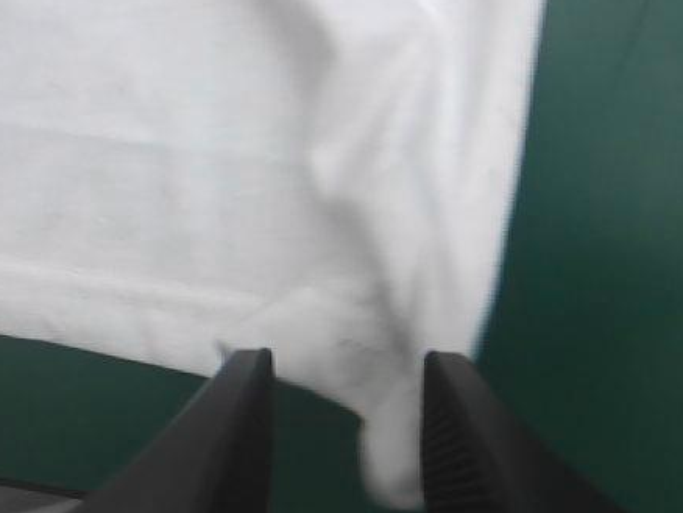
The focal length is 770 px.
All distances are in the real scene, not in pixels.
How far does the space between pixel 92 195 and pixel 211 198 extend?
3.0 centimetres

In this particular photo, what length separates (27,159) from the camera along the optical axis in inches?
7.47

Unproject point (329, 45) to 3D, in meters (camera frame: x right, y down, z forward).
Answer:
(-0.003, -0.046, 0.167)

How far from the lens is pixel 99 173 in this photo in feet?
0.613

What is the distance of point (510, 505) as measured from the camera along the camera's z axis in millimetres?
79

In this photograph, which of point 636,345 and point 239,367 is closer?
point 239,367

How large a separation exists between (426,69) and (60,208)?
0.315 feet

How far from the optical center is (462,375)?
0.110 meters

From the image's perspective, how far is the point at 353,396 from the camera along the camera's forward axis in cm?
18.8

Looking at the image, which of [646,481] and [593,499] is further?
[646,481]

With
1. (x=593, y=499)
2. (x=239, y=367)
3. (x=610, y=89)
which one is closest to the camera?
(x=593, y=499)

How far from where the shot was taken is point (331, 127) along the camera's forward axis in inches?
6.77

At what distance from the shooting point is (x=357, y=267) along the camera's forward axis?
17.9 centimetres

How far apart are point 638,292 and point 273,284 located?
83 mm

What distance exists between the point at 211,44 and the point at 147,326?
0.232 ft

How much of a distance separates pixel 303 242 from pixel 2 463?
105 mm

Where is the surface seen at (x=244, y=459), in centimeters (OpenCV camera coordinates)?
(-1.2, 2.5, 9.8)

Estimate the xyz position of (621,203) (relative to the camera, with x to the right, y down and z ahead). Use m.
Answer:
(0.060, -0.011, 0.166)

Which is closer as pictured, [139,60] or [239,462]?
[239,462]

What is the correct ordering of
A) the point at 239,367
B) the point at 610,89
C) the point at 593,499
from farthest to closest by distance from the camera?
the point at 610,89 > the point at 239,367 > the point at 593,499

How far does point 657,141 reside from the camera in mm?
161

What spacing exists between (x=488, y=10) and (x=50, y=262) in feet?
0.402

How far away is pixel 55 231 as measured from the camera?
0.193 metres
